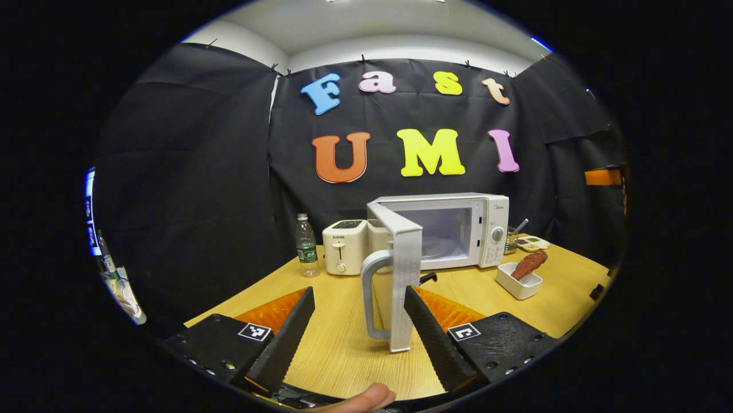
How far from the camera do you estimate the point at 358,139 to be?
2.990 feet

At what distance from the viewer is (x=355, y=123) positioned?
919 millimetres

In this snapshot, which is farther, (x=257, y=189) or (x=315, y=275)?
(x=257, y=189)

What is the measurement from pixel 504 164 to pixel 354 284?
1004 millimetres

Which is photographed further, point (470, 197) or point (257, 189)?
point (257, 189)

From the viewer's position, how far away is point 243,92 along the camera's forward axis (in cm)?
67.3

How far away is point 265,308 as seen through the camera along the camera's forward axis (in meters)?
0.09

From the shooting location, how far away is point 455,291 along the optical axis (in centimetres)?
37.0

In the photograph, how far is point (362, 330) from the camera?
27.2 centimetres

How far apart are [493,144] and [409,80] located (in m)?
0.67

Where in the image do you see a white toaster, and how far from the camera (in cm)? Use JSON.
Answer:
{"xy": [343, 246], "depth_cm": 50.5}

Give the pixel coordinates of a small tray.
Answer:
[532,244]

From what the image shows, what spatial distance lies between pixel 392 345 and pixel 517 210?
1081mm

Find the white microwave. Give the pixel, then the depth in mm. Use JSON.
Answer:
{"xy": [458, 229], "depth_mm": 575}

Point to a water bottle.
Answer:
(307, 245)

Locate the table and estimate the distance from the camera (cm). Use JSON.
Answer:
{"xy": [338, 344], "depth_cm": 23.2}

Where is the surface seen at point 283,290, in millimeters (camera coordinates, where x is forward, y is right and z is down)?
(422, -222, 258)

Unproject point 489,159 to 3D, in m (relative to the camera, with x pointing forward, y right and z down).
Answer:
(0.799, 0.686, -0.301)

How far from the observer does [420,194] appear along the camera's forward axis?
90.1cm

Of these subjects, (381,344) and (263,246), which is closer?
(381,344)

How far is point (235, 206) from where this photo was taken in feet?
2.36

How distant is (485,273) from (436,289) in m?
0.17

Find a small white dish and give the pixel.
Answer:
(518, 287)
